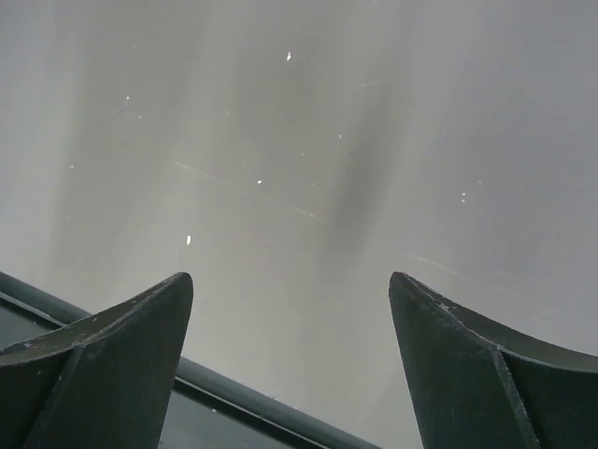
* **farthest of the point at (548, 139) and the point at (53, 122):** The point at (53, 122).
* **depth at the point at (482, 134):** 28.2cm.
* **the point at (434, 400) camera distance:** 10.2cm.
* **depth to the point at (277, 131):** 31.5cm.
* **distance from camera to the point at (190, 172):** 33.7cm.
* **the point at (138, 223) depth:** 35.6cm.
